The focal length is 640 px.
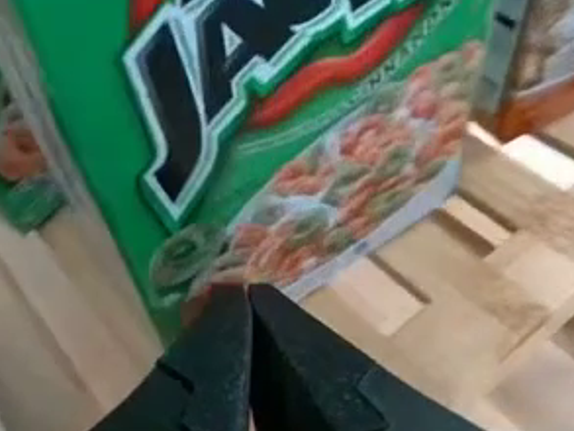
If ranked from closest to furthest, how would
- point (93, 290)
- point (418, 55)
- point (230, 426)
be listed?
point (230, 426), point (418, 55), point (93, 290)

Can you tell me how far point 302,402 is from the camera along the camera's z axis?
7.2cm

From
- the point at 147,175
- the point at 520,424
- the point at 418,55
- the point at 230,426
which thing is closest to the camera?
the point at 230,426

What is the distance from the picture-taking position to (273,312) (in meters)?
0.09

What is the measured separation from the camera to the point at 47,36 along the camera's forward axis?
0.06 m

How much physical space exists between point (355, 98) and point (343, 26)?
14 millimetres

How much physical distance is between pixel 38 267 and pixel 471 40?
105 millimetres

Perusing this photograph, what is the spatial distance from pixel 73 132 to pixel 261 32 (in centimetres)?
2.7

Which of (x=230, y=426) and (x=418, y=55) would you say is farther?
(x=418, y=55)

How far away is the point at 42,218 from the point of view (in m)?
0.15

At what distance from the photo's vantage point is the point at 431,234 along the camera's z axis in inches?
5.65

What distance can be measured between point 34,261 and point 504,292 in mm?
104

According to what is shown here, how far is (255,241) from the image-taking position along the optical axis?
0.350 ft

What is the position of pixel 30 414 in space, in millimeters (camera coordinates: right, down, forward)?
(-51, 40, 121)

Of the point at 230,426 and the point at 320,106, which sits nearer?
the point at 230,426

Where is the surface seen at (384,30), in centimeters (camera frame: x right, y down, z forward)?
(1.4, -2.7, 9.4)

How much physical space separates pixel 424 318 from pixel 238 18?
7.8cm

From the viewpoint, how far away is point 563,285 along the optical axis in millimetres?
135

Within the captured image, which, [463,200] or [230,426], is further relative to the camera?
[463,200]

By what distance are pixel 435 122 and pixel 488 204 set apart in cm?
3.6

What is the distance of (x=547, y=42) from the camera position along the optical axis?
136 mm

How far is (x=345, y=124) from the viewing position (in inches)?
4.02

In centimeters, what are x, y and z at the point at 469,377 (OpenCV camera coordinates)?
(3.3, 3.0, 12.4)
